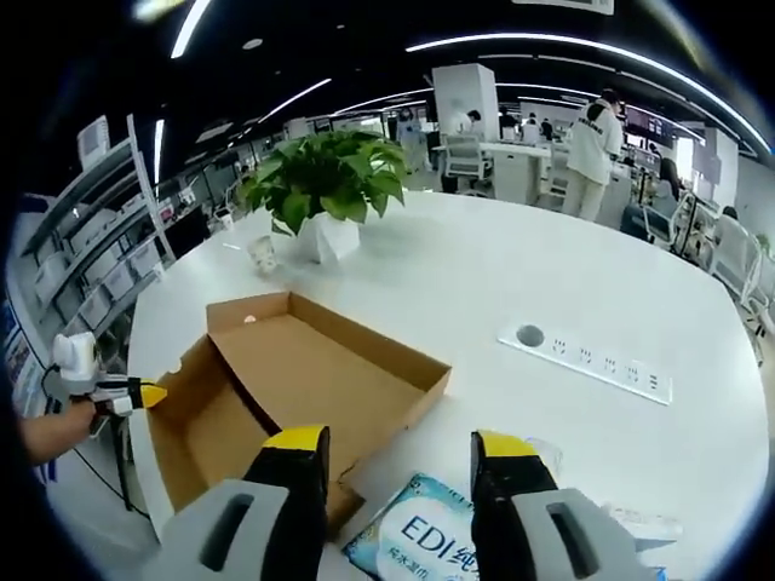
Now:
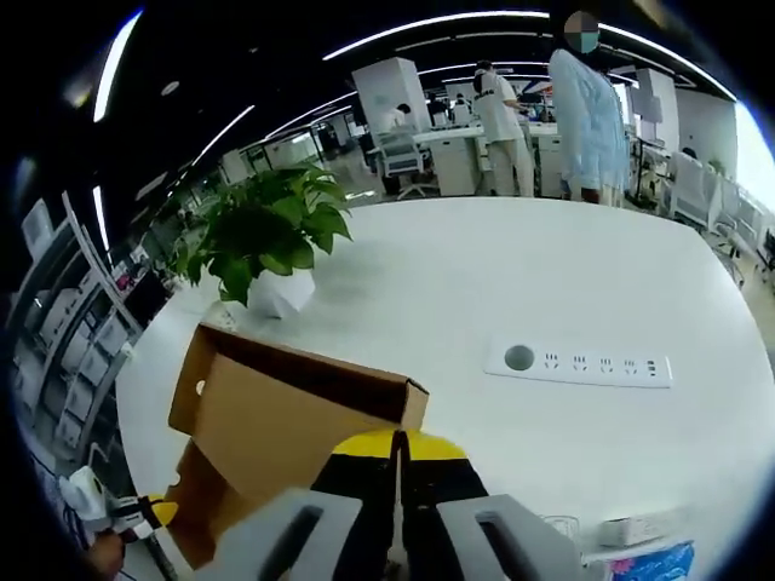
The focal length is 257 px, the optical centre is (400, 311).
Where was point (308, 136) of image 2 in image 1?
[377, 120]
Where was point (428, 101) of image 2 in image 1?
[500, 113]
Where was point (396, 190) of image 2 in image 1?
[453, 190]
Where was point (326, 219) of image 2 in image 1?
[387, 183]
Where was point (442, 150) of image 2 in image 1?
[505, 163]
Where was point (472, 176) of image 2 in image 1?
[528, 194]
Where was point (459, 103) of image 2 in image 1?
[530, 122]
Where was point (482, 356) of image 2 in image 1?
[497, 327]
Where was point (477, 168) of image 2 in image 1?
[535, 189]
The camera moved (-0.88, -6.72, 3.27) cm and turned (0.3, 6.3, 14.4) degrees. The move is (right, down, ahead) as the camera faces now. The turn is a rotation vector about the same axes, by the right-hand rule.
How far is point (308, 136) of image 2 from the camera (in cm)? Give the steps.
In image 1: (377, 120)
Lens distortion: too large to triangulate
Depth by eye ≈ 457.1 cm
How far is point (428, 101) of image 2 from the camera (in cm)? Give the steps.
In image 1: (500, 113)
Lens distortion: too large to triangulate
Depth by eye ≈ 403.5 cm
